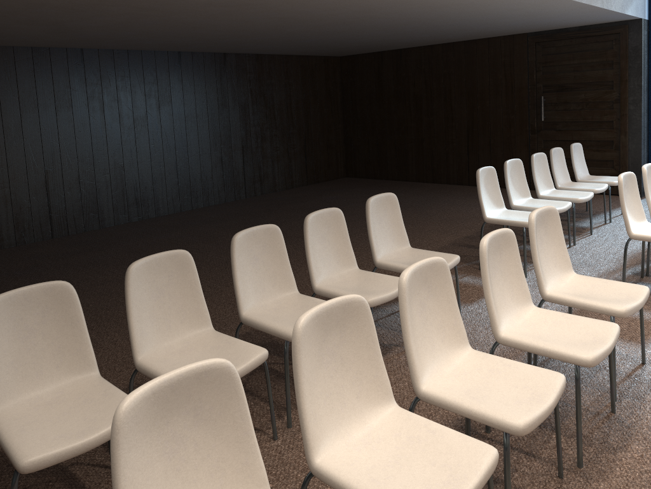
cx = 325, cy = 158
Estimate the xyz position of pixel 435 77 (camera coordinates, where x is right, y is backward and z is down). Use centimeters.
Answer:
(193, -980, -141)

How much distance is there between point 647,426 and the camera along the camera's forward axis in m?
2.59

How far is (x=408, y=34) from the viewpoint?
25.9ft

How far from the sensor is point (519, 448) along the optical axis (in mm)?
2483

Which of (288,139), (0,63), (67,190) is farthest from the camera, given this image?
(288,139)

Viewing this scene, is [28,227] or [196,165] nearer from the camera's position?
[28,227]

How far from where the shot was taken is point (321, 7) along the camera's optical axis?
524cm

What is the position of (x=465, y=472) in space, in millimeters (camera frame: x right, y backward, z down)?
(418, -1660, 936)

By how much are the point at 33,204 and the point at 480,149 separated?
6.76 meters

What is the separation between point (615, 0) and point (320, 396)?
6501 mm

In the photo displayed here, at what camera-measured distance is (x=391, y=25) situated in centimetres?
681

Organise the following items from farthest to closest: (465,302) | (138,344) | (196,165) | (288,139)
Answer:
(288,139) → (196,165) → (465,302) → (138,344)

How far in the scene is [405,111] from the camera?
10.3 metres

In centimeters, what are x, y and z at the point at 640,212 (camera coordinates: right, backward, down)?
(252, -445, 43)

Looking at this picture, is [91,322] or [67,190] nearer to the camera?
[91,322]

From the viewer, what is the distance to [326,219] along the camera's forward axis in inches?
141

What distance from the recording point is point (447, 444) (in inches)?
70.4

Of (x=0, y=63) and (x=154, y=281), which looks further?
(x=0, y=63)

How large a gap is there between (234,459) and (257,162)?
828 centimetres

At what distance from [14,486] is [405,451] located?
1290 millimetres

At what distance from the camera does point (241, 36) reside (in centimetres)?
713

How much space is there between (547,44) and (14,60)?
7.39m

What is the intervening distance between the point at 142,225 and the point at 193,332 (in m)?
5.41
